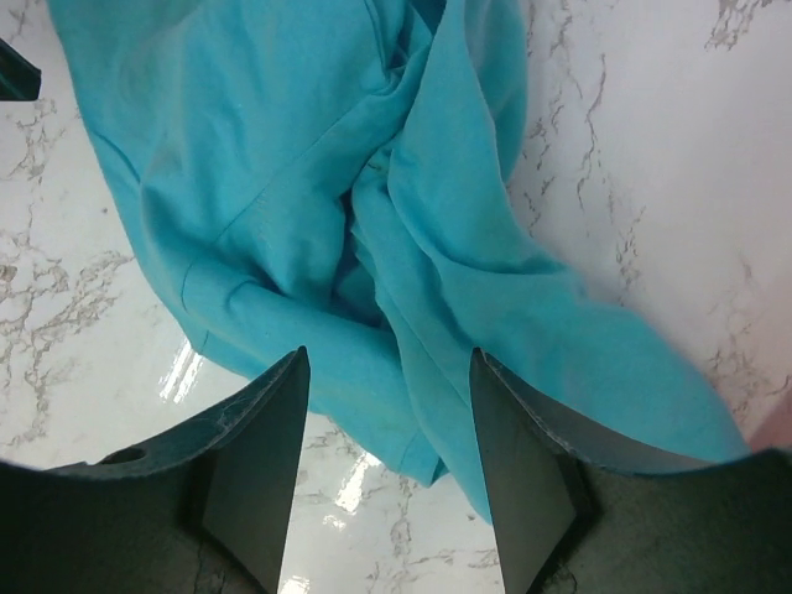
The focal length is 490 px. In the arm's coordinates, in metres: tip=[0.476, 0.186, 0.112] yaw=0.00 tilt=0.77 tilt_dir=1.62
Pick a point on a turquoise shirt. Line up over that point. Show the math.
Turquoise shirt: pixel (309, 186)
Where the gripper would land: (395, 337)
Gap right in the image ≈ -0.033 m
Gap up in the image ≈ 0.060 m
Image right, in the arm's axes = (cos(yaw), sin(yaw)) = (cos(0.00), sin(0.00)) = (1.000, 0.000)
Image up, in the arm's axes = (-sin(yaw), cos(yaw)) = (0.000, 1.000)
Move = gap right × image right + gap up × image up = -0.033 × (1.000, 0.000) + 0.060 × (0.000, 1.000) = (-0.033, 0.060) m
New position = tip + move = (0.476, 0.186) + (-0.033, 0.060) = (0.443, 0.246) m
Distance to move = √((-0.033)² + 0.060²) = 0.068 m
Lined up to begin with (within 0.02 m)? 0.068 ≥ 0.02, so no
